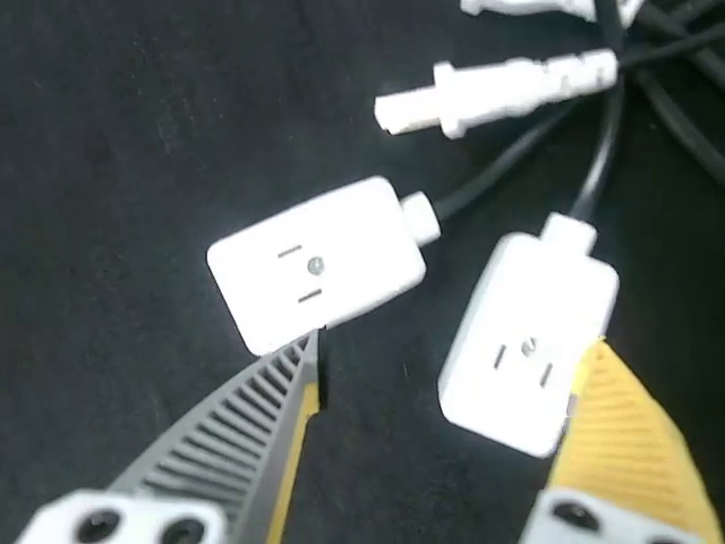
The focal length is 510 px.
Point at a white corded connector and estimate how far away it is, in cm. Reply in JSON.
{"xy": [467, 96], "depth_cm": 11.5}
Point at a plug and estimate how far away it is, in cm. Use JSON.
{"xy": [542, 299], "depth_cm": 12.3}
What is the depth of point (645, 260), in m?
0.136
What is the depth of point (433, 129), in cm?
13.6
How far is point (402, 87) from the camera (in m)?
0.135
